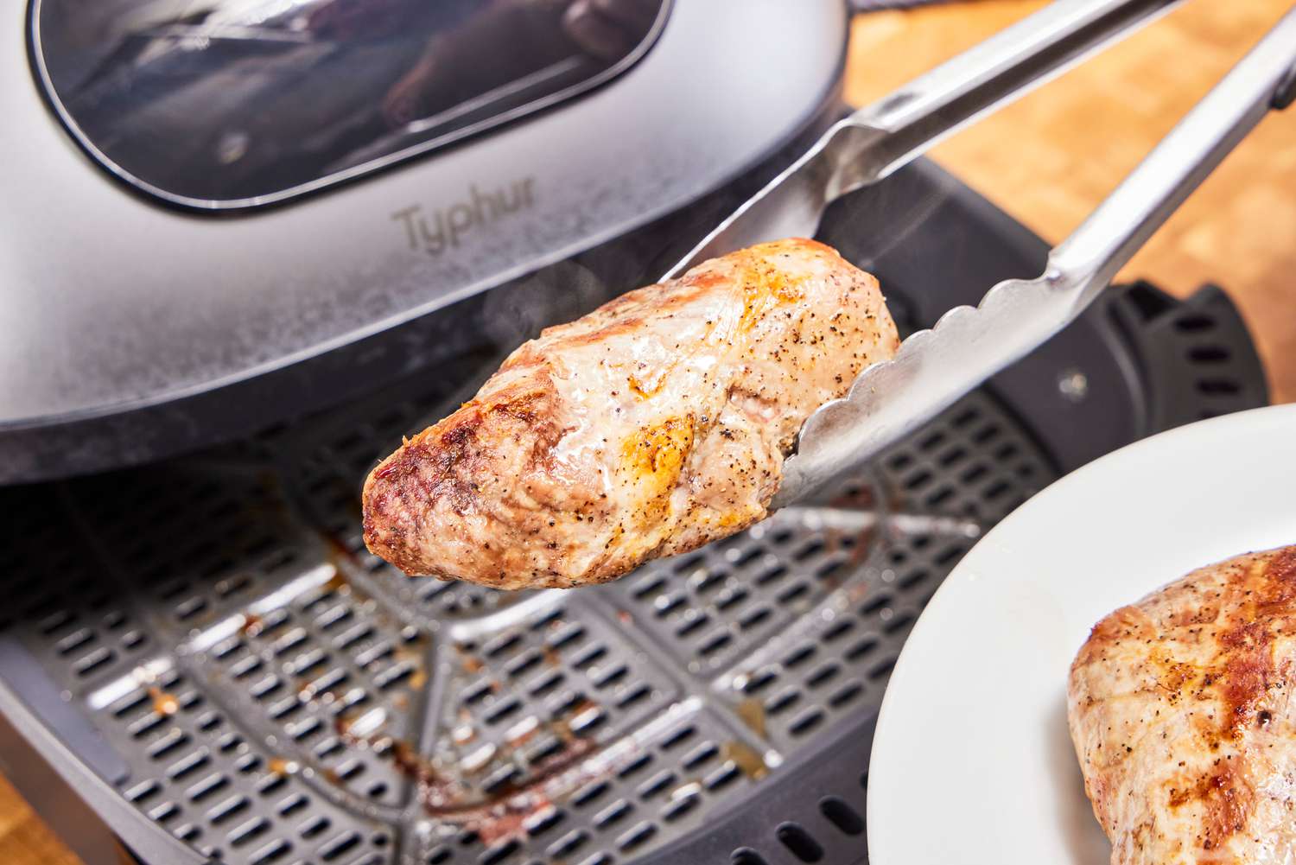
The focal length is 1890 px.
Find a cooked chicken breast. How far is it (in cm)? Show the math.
Position in the image: (632, 422)
Edge pixels: (380, 556), (878, 290)
Size in the image = √((878 - 380)² + (556 - 290)²) = 565 px
True size ≈ 15.0 cm
Depth = focal length · true size / size in the image = 1890 · 15.0 / 565 = 50.2 cm
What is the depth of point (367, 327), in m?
0.578
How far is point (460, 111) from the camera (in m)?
0.583
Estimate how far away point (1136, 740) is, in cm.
48.8
